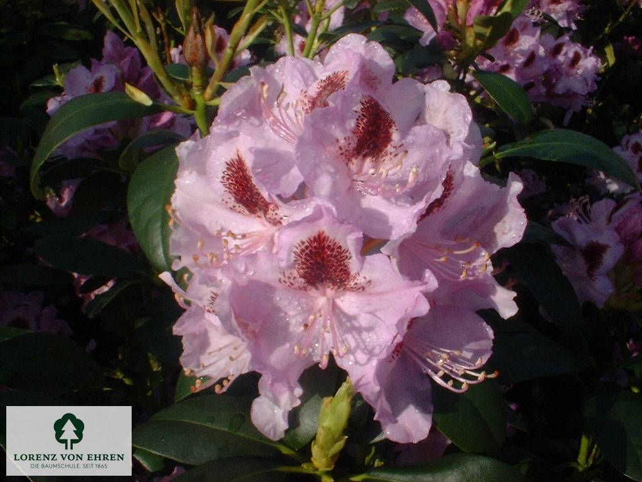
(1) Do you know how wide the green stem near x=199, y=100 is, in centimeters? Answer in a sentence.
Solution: The real width of the green stem near x=199, y=100 is roughly 0.4 centimetres.
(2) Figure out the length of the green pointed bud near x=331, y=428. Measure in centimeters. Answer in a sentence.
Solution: The estimated length of the green pointed bud near x=331, y=428 is 3.6 centimetres.
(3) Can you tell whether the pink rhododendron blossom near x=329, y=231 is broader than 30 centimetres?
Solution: No.
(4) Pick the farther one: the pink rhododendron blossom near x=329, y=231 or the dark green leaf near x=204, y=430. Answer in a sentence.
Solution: Given the pink rhododendron blossom near x=329, y=231 and the dark green leaf near x=204, y=430, the farther one from the lens is the dark green leaf.
